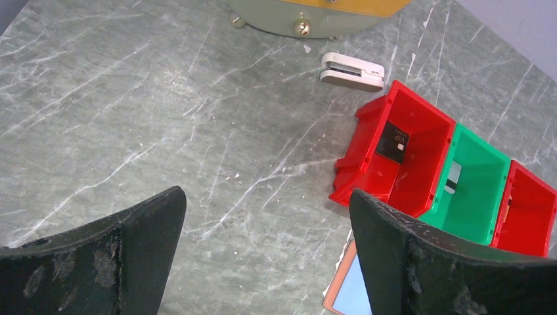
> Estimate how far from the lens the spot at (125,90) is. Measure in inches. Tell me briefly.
Its depth is about 13.8 inches.
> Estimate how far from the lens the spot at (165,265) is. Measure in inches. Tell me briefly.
Its depth is about 4.9 inches.
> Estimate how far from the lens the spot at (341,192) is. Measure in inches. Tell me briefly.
Its depth is about 15.0 inches.
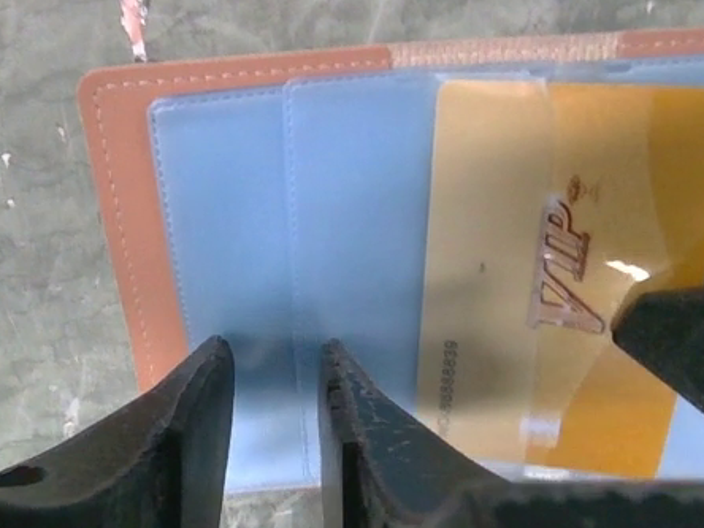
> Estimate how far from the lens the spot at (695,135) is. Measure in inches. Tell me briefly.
Its depth is about 5.5 inches.
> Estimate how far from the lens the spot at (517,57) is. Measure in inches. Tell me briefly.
Its depth is about 5.3 inches.
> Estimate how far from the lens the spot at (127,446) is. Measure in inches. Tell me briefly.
Its depth is about 3.3 inches.
